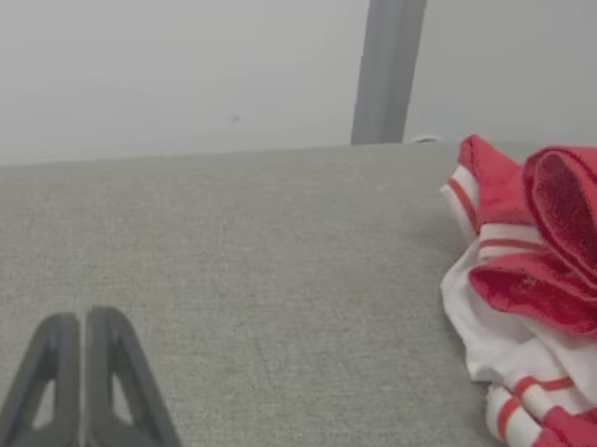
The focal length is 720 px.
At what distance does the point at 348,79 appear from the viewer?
0.664 metres

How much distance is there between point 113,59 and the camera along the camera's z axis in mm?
593

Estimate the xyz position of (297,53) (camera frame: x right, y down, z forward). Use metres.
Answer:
(-0.002, -0.144, 0.637)

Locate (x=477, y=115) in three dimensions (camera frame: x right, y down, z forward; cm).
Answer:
(16.9, -10.9, 80.4)

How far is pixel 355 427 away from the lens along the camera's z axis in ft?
0.879

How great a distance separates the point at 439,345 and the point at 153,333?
111mm

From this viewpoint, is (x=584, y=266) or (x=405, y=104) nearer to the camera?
(x=584, y=266)

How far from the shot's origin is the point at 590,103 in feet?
2.713

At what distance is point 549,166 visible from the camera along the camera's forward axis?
290 millimetres

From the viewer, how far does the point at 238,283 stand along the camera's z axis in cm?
33.1

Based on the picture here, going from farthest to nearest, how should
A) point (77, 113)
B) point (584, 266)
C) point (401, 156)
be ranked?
point (77, 113)
point (401, 156)
point (584, 266)

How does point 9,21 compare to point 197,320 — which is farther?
point 9,21

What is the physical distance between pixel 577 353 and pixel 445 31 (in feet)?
1.697

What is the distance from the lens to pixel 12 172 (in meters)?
0.411

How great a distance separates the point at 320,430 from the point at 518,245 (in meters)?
0.114

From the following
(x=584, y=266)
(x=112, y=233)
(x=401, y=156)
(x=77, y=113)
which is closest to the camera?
(x=584, y=266)

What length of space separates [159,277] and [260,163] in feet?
0.469

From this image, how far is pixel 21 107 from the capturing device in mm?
591

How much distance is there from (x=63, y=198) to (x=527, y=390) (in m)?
0.236

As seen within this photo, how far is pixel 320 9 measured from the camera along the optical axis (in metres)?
0.623

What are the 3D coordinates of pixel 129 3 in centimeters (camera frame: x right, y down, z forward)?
(-13.2, -17.9, 57.4)

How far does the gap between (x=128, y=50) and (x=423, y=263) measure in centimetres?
34.0
